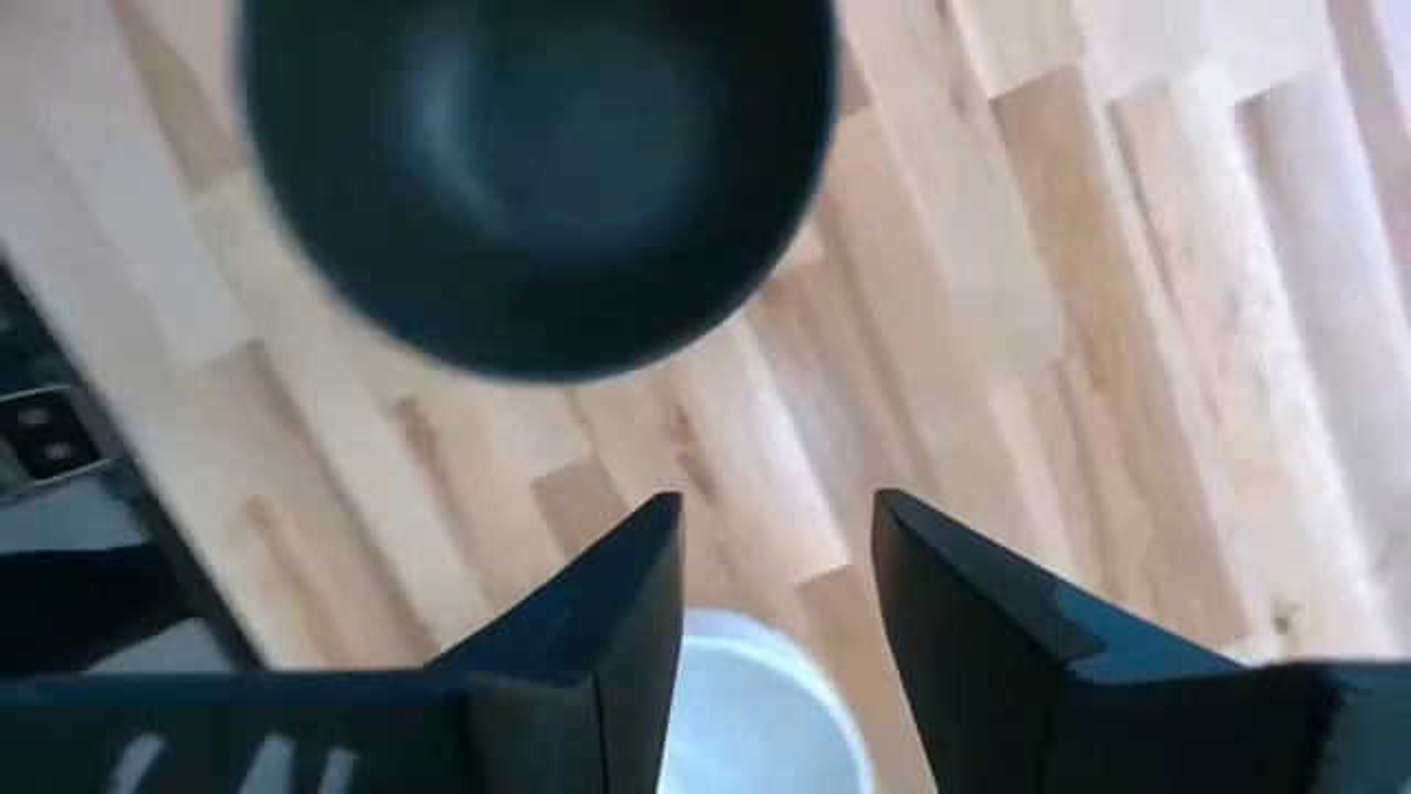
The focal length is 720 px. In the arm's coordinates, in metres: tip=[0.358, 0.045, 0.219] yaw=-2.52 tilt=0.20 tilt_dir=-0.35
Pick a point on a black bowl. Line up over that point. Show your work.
Black bowl: pixel (541, 157)
Spot straight below the gripper: (798, 341)
Error right in the picture ~ -0.103 m
Error up in the picture ~ 0.078 m
Picture right, in the arm's axes = (cos(yaw), sin(yaw)) = (cos(-2.52), sin(-2.52)) = (-0.813, -0.582)
Picture up, in the arm's axes = (-sin(yaw), cos(yaw)) = (0.582, -0.813)
Move = error right * picture right + error up * picture up = -0.103 * (-0.813, -0.582) + 0.078 * (0.582, -0.813) = (0.129, -0.003) m
Goal = tip + move = (0.358, 0.045) + (0.129, -0.003) = (0.487, 0.042) m
Distance to move = sqrt(0.129**2 + (-0.003)**2) = 0.129 m
Lined up to begin with (within 0.02 m)? 0.129 >= 0.02, so no
